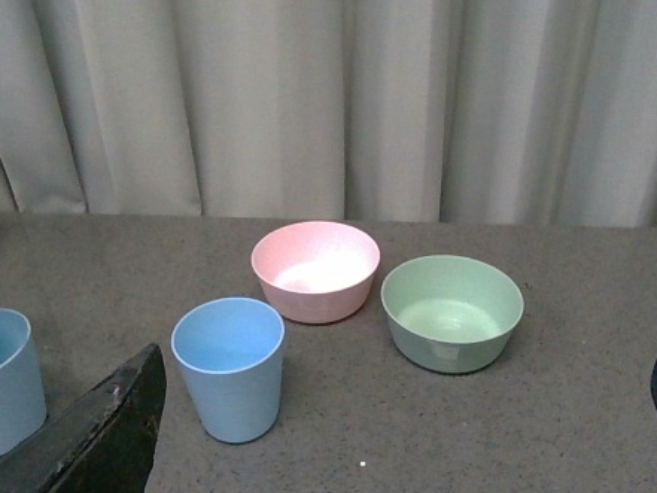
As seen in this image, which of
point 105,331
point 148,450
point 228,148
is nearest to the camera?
point 148,450

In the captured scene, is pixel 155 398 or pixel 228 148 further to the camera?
pixel 228 148

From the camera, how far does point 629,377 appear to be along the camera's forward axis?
47.9cm

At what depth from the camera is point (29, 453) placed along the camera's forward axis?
7.4cm

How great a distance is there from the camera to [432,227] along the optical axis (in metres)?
0.696

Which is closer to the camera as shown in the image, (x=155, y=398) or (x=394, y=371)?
(x=155, y=398)

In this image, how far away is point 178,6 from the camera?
1.960ft

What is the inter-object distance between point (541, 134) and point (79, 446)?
65.2 centimetres

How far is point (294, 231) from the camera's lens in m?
0.606

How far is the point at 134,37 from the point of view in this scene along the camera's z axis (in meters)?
0.588

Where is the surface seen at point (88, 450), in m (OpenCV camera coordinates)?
(-0.030, 0.026, 0.076)

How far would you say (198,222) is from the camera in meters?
0.706

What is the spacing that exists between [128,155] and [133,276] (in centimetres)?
14.8

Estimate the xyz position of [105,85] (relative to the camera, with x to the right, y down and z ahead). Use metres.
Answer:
(-0.232, -0.167, 0.616)

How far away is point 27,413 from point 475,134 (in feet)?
1.696

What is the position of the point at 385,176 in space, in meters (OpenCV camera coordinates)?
(0.066, -0.082, 0.688)

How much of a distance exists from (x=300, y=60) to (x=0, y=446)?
42.4 centimetres

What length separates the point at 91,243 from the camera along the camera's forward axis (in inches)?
26.45

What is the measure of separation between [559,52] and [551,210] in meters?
0.208

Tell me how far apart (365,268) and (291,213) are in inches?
6.75

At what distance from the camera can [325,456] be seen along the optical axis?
1.387ft

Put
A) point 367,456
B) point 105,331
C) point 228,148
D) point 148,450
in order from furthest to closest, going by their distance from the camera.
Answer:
point 228,148
point 105,331
point 367,456
point 148,450

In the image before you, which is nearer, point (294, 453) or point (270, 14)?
point (294, 453)
